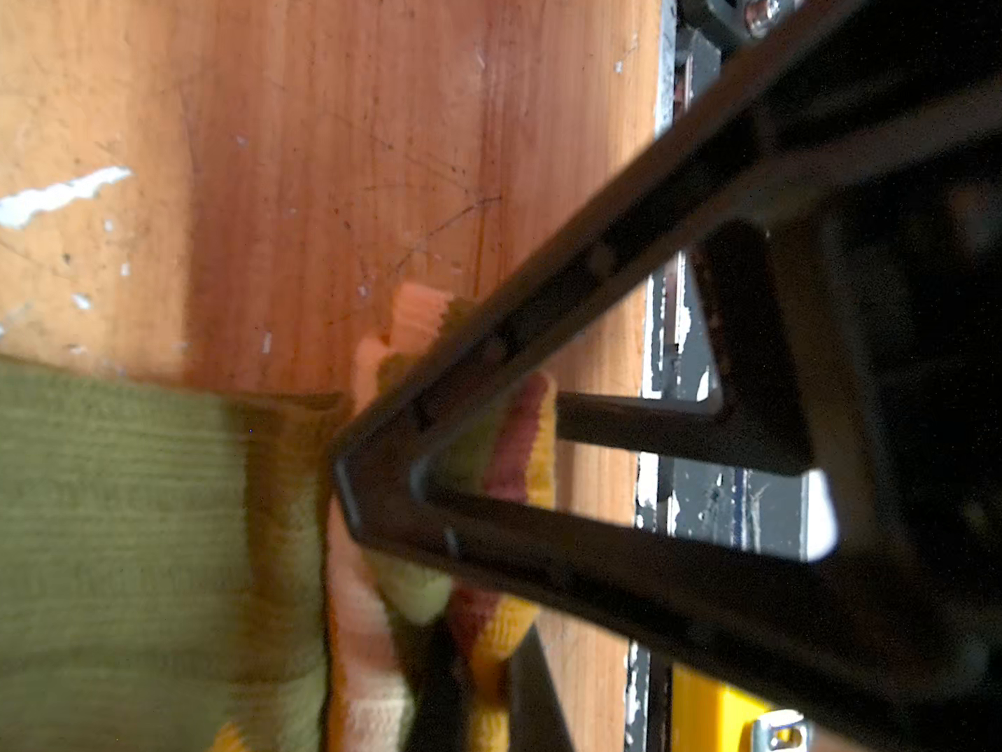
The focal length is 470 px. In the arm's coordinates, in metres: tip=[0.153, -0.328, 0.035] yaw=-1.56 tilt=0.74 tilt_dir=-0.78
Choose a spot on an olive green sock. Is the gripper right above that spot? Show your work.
Olive green sock: at (19, 543)
Where the gripper would land: (428, 598)
Gap right in the image ≈ -0.071 m
Gap up in the image ≈ 0.027 m
Image right, in the arm's axes = (cos(yaw), sin(yaw)) = (cos(-1.56), sin(-1.56)) = (0.011, -1.000)
Image up, in the arm's axes = (-sin(yaw), cos(yaw)) = (1.000, 0.011)
Move = gap right · image right + gap up · image up = -0.071 · (0.011, -1.000) + 0.027 · (1.000, 0.011) = (0.026, 0.071) m
Target = tip + move = (0.153, -0.328) + (0.026, 0.071) = (0.179, -0.257) m
Length of the move = √(0.026² + 0.071²) = 0.076 m
Lined up (within 0.02 m)? 0.076 ≥ 0.02, so no
